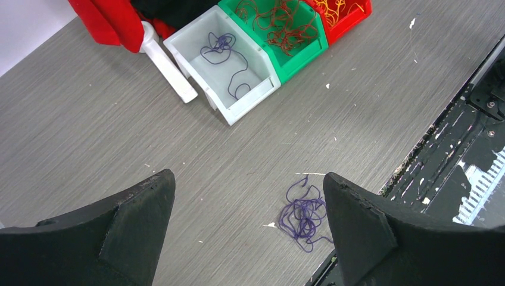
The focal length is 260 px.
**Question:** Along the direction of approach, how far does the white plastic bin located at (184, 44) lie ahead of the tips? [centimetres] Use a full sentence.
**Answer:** Measured along the approach axis, the fingertips are short of the white plastic bin located at (184, 44) by 36.0 cm.

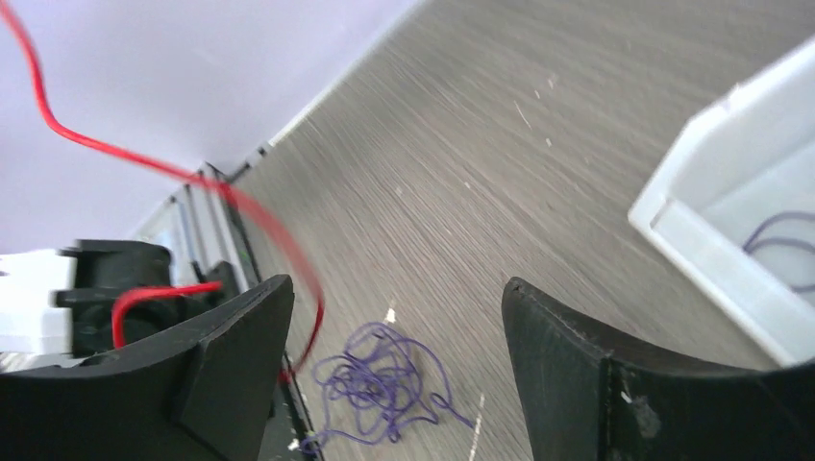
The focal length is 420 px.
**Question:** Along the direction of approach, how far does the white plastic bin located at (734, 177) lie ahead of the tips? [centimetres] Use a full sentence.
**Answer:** Measured along the approach axis, the fingertips are short of the white plastic bin located at (734, 177) by 9.6 cm.

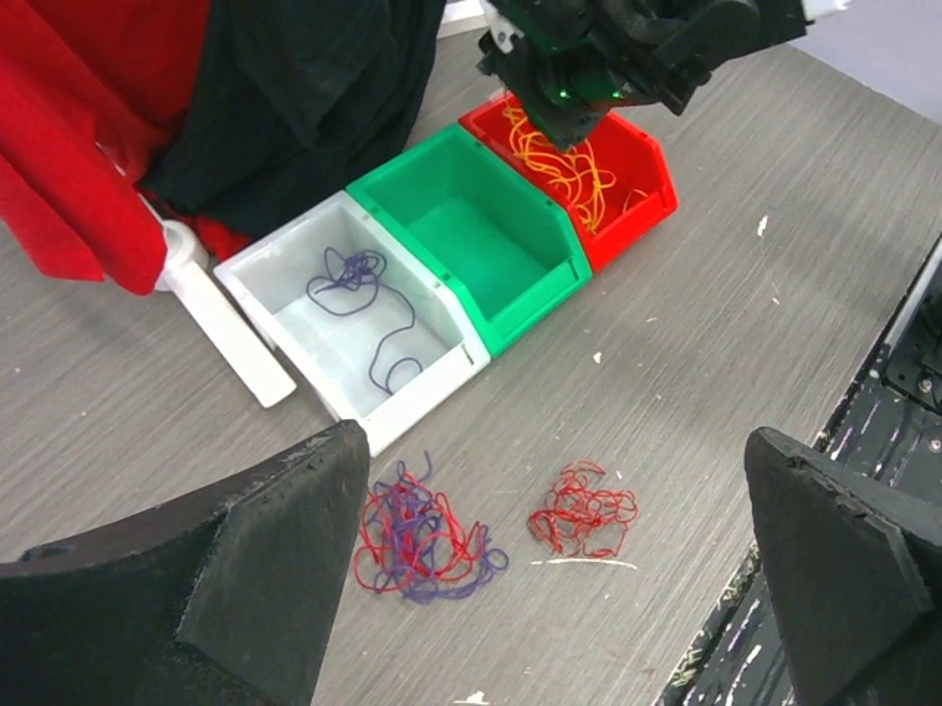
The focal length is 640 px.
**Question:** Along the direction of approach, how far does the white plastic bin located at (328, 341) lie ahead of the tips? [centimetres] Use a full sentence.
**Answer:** Measured along the approach axis, the fingertips are short of the white plastic bin located at (328, 341) by 27.4 cm.

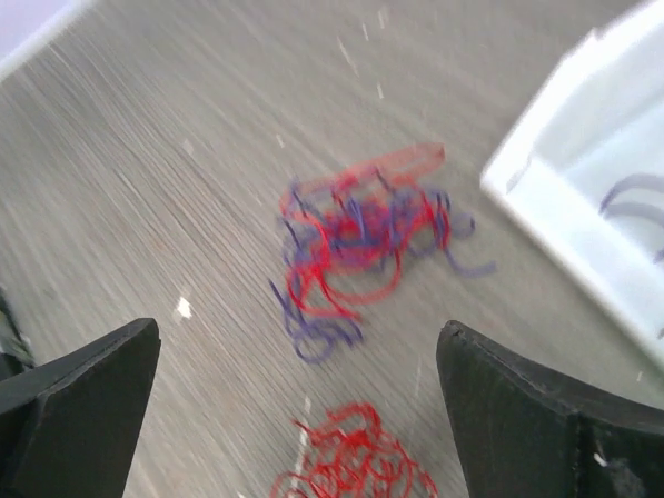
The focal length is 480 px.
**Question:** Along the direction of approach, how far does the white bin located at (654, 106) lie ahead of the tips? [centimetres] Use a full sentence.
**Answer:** Measured along the approach axis, the fingertips are short of the white bin located at (654, 106) by 15.2 cm.

